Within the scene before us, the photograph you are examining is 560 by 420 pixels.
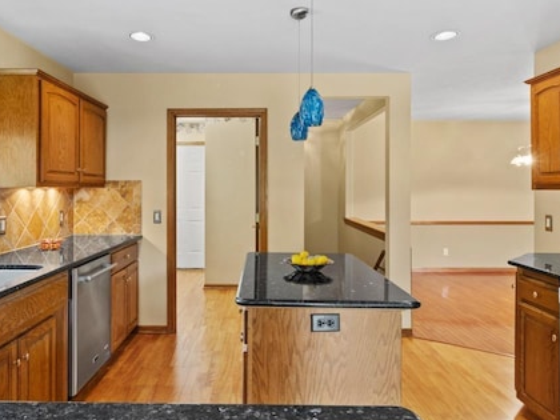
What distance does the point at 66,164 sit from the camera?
2900mm

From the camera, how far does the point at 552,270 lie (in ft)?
7.80

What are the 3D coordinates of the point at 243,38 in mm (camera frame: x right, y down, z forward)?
(-273, -1254, 2876)

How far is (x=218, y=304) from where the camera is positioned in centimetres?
472

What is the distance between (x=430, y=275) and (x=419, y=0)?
15.8ft

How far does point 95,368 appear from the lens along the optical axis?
270 cm

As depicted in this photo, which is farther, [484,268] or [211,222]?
[484,268]

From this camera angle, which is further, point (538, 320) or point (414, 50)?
point (414, 50)

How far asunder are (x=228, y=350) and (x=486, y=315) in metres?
2.84

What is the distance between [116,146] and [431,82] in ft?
10.5

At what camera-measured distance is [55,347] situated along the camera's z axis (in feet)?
7.31

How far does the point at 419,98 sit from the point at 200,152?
3386 millimetres

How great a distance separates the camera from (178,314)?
4.36 meters

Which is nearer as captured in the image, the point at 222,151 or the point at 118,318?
the point at 118,318

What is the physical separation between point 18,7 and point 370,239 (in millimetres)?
4138

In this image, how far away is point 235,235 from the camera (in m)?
5.51

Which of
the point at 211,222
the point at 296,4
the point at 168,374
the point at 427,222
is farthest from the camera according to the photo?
the point at 427,222

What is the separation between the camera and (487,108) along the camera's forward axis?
219 inches

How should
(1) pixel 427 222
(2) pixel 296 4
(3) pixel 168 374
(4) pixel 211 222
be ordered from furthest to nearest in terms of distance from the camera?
(1) pixel 427 222 > (4) pixel 211 222 > (3) pixel 168 374 > (2) pixel 296 4

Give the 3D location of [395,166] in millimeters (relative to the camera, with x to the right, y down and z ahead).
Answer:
(1054, -412, 3805)

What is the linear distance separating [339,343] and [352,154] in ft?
15.3

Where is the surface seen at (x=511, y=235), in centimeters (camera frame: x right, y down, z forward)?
(357, 38, 658)

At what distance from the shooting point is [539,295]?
239cm
